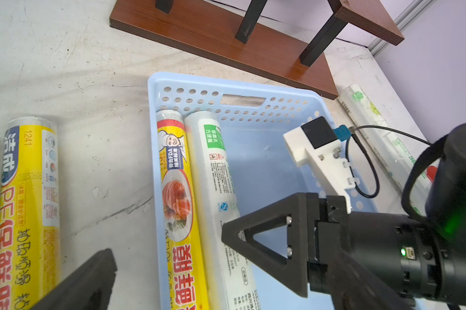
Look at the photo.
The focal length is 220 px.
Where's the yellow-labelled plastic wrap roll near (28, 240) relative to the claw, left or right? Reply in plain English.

The answer is left.

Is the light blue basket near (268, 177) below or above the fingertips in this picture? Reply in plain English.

The light blue basket near (268, 177) appears above the fingertips in the picture.

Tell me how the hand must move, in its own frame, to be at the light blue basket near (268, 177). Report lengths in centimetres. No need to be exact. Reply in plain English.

Using the gripper's own axes, the move from the fingertips to the light blue basket near (268, 177) is 6 cm to the right, 11 cm down and 21 cm forward.

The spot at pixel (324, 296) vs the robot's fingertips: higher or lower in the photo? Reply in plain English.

In the photo, the spot at pixel (324, 296) appears lower than the robot's fingertips.

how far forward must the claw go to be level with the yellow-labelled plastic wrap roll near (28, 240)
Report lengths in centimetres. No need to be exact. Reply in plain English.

6 cm or so.

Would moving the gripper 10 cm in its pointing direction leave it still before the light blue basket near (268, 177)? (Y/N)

Y

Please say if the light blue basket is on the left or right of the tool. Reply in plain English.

right

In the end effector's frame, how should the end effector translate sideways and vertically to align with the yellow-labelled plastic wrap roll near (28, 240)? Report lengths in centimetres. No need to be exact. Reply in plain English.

Go 15 cm to the left and 6 cm down.

